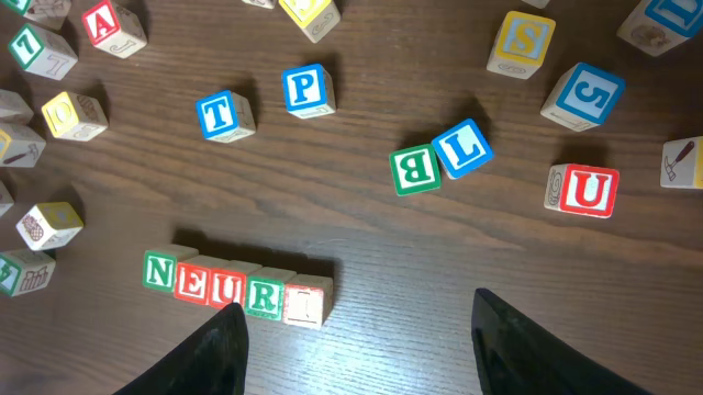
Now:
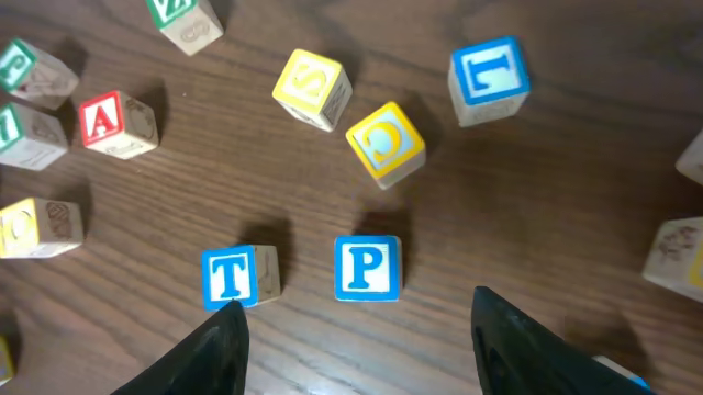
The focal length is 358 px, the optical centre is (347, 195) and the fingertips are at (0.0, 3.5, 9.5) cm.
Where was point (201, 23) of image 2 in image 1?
out of view
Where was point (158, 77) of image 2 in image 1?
out of view
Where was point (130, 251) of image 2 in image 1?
[144, 125]
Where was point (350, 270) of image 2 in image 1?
[294, 91]
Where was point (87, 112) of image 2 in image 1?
[88, 20]
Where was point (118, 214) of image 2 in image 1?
[129, 100]
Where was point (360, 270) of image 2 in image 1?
[300, 90]
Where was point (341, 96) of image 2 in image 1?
out of view
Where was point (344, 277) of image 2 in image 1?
[290, 97]
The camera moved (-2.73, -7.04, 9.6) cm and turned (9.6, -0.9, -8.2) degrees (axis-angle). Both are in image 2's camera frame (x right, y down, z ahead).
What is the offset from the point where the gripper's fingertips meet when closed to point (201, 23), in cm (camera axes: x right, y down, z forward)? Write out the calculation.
In image 1: out of view, so can't triangulate
Depth by eye ~ 22.4 cm
Right of the camera ~ -9.3 cm
Down from the camera ~ -10.9 cm
From the fingertips = (right, down, depth) - fingertips = (-9.3, -10.9, 22.4) - (0.0, 3.5, 9.5) = (-9.3, -14.4, 12.9) cm
Between the fingers? no
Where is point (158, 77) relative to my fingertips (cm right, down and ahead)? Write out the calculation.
In image 1: out of view, so can't triangulate
Depth by eye ~ 24.7 cm
Right of the camera ~ -13.2 cm
Down from the camera ~ -8.3 cm
From the fingertips = (right, down, depth) - fingertips = (-13.2, -8.3, 24.7) - (0.0, 3.5, 9.5) = (-13.2, -11.8, 15.2) cm
Between the fingers? no
